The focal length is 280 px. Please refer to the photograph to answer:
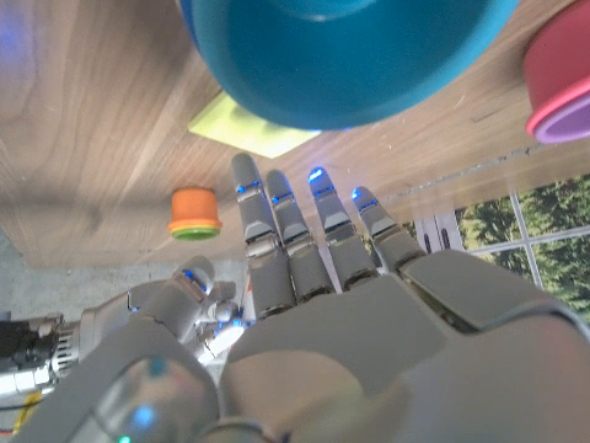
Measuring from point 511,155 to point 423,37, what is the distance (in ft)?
1.06

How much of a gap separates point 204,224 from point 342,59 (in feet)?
0.79

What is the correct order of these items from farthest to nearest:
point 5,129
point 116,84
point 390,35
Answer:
point 5,129, point 116,84, point 390,35

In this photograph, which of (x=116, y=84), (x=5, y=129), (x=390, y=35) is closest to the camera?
(x=390, y=35)

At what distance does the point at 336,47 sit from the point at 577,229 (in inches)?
23.27

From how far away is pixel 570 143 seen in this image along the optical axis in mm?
303

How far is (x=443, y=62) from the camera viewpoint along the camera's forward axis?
0.08 m

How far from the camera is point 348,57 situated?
100 millimetres

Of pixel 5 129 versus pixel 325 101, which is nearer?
pixel 325 101

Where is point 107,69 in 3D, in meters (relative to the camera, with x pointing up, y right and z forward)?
(0.072, -0.096, 0.150)

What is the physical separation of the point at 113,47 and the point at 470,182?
0.45m

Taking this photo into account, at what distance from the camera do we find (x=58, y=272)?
0.77 metres

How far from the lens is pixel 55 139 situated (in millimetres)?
205

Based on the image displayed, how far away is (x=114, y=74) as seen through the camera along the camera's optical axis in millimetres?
153

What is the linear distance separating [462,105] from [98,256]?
0.76 meters

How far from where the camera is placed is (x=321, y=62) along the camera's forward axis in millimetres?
100

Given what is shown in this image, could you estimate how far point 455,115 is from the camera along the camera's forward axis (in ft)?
0.72

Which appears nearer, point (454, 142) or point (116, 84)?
point (116, 84)

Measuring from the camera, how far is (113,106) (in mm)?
177

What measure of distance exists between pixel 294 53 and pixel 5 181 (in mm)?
303

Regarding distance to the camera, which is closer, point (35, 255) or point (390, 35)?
point (390, 35)

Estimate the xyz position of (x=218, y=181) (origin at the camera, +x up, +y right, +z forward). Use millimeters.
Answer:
(40, -82, 306)

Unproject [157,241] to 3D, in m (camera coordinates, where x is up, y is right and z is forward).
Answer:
(-0.039, -0.275, 0.576)
